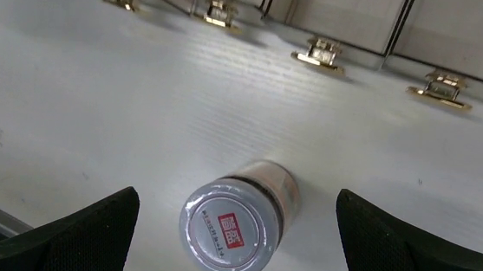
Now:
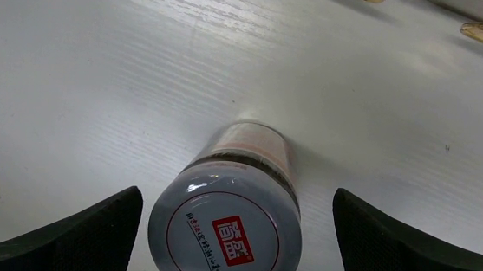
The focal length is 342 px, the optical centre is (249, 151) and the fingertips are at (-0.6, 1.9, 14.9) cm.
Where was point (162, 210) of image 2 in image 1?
[188, 208]
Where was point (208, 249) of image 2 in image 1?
[215, 236]
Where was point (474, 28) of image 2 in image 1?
[411, 90]
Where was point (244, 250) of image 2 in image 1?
[237, 237]
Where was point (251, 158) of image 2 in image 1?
[249, 179]
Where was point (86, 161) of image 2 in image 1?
[149, 189]
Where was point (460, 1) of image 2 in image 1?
[408, 71]
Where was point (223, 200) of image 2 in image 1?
[224, 202]
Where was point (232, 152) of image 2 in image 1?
[239, 175]
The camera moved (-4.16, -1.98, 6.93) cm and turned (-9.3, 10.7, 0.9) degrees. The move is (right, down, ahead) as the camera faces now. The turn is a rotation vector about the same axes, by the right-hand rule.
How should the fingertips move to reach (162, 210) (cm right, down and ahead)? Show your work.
Match in image 1: (188, 208)
Lens distortion: small
Without the rotation = (188, 208) rotated by (9.3, -10.7, -0.9) degrees = (121, 155)
Disparity in y = 155 - 210 = -55 px
Pixels from centre = 155 - 151 = 4 px
Depth = (focal length * move down - pixels from centre * move ahead) / disparity = (342 * (-1.98) - 4 * 6.93) / (-55) = (-677.16 - 27.72) / (-55) = -704.88 / (-55) = 12.8 cm
Right of the camera = (x - centre x) * depth / focal length = (162 - 249) * 12.8 / 342 = -3.3 cm
Down from the camera = (y - centre y) * depth / focal length = (210 - 151) * 12.8 / 342 = 2.2 cm
From the fingertips = (right, down, depth) - fingertips = (-3.3, 2.2, 12.8) - (-0.6, 1.9, 14.9) = (-2.7, 0.3, -2.1) cm
Is that point where the fingertips would close? maybe
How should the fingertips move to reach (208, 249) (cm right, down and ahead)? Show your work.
Match in image 1: (215, 236)
Lens distortion: small
Without the rotation = (215, 236) rotated by (9.3, -10.7, -0.9) degrees = (151, 182)
Disparity in y = 182 - 249 = -67 px
Pixels from centre = 182 - 151 = 31 px
Depth = (focal length * move down - pixels from centre * move ahead) / disparity = (342 * (-1.98) - 31 * 6.93) / (-67) = (-677.16 - 214.83) / (-67) = -891.99 / (-67) = 13.3 cm
Right of the camera = (x - centre x) * depth / focal length = (208 - 249) * 13.3 / 342 = -1.6 cm
Down from the camera = (y - centre y) * depth / focal length = (249 - 151) * 13.3 / 342 = 3.8 cm
From the fingertips = (right, down, depth) - fingertips = (-1.6, 3.8, 13.3) - (-0.6, 1.9, 14.9) = (-1.0, 1.9, -1.6) cm
Is that point where the fingertips would close? maybe
